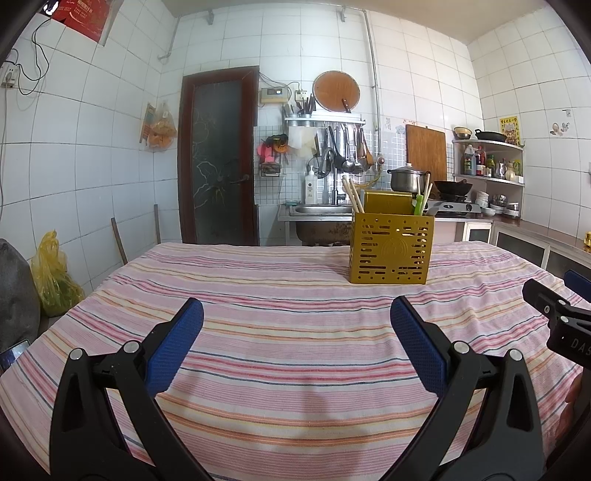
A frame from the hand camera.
- Pixel [198, 343]: more than 0.1 m from the lens or not? (Y/N)
- Y.
- What's the z-distance of pixel [154, 254] from the camera in m?
- 0.49 m.
- Depth reading at pixel [252, 225] in m?
- 1.73 m.
- How distant is pixel [100, 263] from pixel [373, 154] in m?
- 2.01 m.
- Find which of pixel [100, 263] and pixel [373, 154] lies farther from the camera.
- Pixel [373, 154].
- Would you say pixel [144, 247] sits under 0.61 m away from the camera? (Y/N)
- N.
